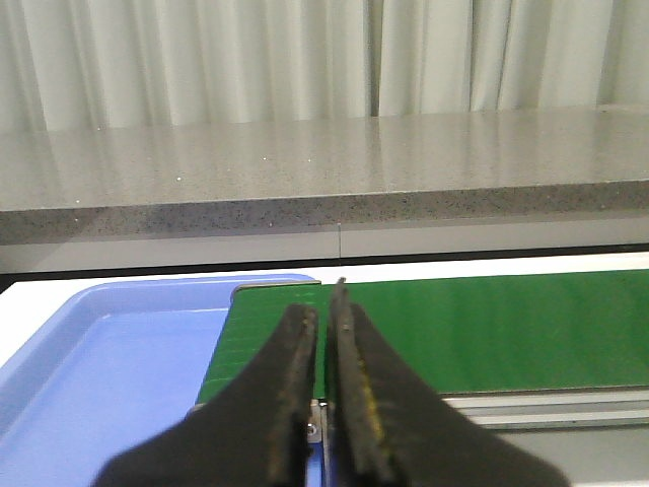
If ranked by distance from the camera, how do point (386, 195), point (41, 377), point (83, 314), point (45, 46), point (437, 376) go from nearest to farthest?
point (437, 376) < point (41, 377) < point (83, 314) < point (386, 195) < point (45, 46)

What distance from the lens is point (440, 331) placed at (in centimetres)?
36.4

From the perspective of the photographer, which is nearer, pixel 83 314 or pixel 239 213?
pixel 83 314

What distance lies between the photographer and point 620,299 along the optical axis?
0.389m

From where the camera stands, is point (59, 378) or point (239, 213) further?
point (239, 213)

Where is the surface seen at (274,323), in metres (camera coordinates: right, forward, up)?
(-0.040, 0.388, -0.080)

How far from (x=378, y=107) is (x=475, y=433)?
3.837ft

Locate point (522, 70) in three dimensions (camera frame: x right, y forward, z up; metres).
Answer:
(0.454, 1.153, 0.346)

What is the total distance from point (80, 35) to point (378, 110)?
69.2 centimetres

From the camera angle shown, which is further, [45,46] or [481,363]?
[45,46]

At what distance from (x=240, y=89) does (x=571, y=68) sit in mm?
763

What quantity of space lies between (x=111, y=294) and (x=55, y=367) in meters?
0.103

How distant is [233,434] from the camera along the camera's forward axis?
6.5cm

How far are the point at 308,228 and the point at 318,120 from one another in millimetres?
605

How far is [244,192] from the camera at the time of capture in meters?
0.631

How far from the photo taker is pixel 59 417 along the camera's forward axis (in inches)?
15.57

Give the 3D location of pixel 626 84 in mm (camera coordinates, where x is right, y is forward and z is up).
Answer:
(703, 1172, 318)

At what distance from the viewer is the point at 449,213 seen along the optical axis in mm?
610

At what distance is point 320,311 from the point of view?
404 millimetres

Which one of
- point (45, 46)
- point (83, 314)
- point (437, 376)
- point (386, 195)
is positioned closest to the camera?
point (437, 376)

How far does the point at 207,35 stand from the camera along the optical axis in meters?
1.131

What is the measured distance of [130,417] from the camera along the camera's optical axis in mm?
391

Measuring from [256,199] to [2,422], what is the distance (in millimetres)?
329
